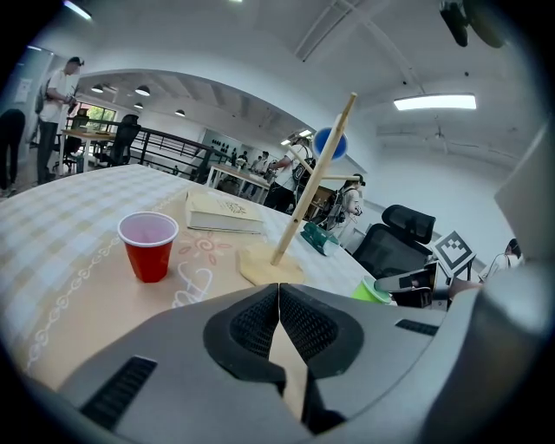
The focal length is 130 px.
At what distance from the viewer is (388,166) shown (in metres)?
2.747

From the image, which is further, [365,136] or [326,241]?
[365,136]

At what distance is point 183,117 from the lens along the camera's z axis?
3.079 metres

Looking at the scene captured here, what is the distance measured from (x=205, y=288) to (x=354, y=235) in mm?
3951

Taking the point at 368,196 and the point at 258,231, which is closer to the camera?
the point at 258,231

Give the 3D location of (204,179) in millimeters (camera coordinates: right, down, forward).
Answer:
(-1423, -801, 2346)

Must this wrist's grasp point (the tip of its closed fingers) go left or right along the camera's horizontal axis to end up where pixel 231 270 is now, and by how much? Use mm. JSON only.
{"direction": "left", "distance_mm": 90}

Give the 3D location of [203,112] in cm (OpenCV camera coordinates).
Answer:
(-238.7, -354.3, 324.0)

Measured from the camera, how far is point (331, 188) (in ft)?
14.135

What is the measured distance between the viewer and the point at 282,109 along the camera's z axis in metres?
2.092

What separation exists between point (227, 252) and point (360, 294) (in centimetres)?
28.6

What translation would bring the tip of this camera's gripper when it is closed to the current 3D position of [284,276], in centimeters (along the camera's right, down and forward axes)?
(1.0, 6.4, 15.3)

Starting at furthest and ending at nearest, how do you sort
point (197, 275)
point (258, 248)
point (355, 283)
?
point (355, 283), point (258, 248), point (197, 275)

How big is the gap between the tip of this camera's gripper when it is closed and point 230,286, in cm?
13.1

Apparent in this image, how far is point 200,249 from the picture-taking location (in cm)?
24.0

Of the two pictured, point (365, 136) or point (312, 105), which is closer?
point (312, 105)

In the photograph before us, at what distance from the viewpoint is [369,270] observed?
28.88 inches

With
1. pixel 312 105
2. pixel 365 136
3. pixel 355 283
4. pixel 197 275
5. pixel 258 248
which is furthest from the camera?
pixel 365 136

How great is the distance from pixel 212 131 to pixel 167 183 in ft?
15.139

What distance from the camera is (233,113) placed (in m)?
3.589

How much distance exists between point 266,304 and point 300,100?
3195 millimetres

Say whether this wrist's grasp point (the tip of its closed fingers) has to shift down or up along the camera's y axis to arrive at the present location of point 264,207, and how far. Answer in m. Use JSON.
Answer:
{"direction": "up", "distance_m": 0.129}

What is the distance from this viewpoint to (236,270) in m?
0.232

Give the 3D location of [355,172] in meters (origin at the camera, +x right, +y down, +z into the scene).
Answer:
(2.421, -1.490, 3.565)

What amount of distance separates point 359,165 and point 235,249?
3870mm

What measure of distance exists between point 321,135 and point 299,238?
0.396m

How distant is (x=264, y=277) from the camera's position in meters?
0.237
